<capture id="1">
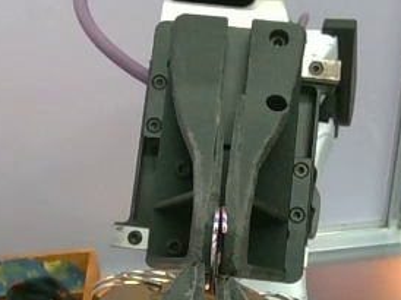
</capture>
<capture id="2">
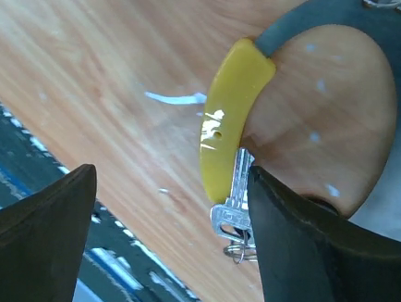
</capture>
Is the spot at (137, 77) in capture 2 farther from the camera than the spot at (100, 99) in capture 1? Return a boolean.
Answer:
false
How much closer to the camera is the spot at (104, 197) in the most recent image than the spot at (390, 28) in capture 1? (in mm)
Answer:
520 mm
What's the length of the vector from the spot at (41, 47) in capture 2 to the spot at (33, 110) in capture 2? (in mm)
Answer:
approximately 47 mm
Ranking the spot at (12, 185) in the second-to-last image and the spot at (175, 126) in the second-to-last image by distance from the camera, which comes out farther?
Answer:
the spot at (12, 185) in the second-to-last image
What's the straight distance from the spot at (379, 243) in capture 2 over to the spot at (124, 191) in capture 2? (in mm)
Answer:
approximately 157 mm
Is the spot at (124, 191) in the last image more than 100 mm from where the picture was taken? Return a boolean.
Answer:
true
